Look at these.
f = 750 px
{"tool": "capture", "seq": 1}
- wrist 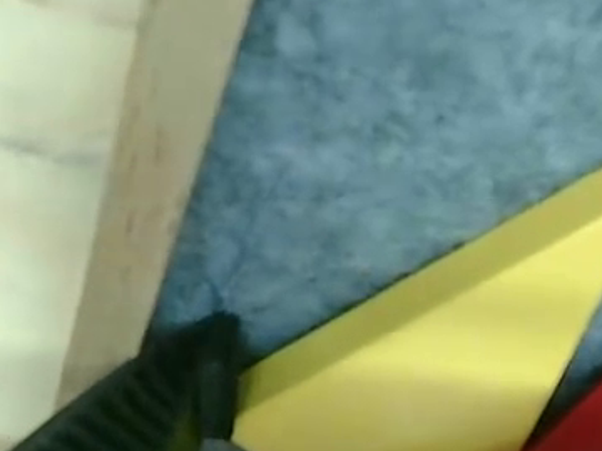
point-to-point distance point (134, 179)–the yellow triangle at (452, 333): 4.7 cm
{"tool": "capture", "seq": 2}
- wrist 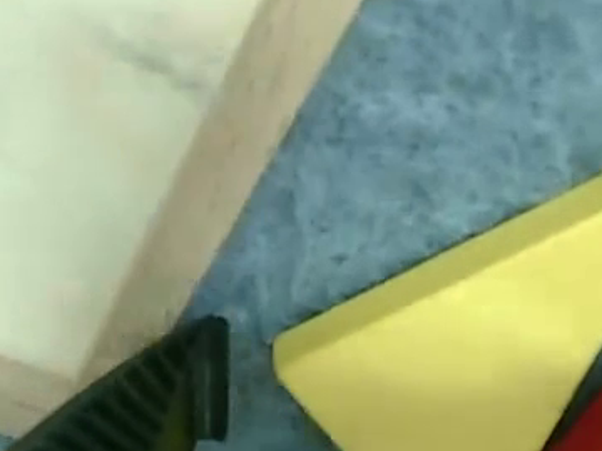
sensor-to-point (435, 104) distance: 10.5 cm
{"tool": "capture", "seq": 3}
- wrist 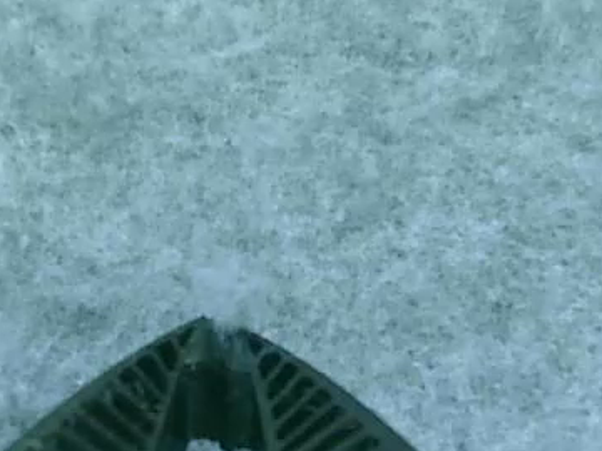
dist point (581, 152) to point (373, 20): 5.0 cm
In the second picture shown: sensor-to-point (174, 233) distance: 10.5 cm
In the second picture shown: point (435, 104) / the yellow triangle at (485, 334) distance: 3.6 cm
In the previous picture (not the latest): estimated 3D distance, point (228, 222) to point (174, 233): 0.8 cm
